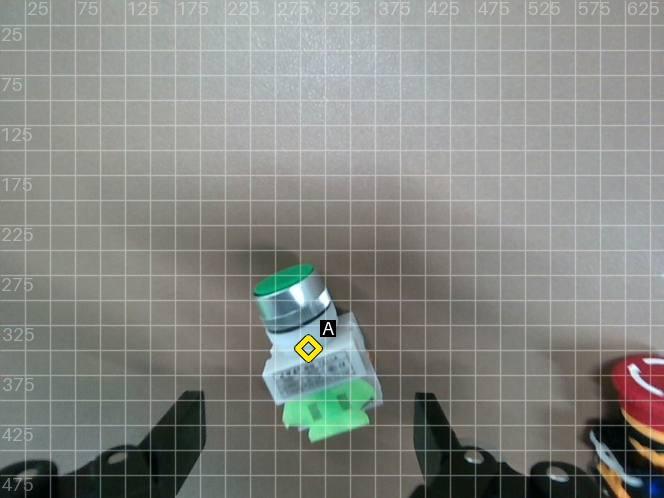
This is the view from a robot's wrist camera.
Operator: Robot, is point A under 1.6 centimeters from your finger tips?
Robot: No
